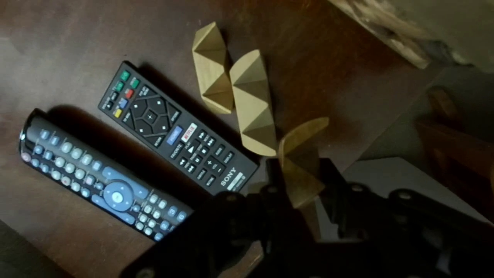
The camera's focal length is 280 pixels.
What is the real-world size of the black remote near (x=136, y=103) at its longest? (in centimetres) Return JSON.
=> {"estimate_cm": 12.7}
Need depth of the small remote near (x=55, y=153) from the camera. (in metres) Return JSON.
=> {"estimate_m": 0.230}
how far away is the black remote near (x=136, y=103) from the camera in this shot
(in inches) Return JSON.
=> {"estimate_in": 8.4}
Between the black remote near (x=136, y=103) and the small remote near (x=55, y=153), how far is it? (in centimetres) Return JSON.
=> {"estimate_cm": 8.2}
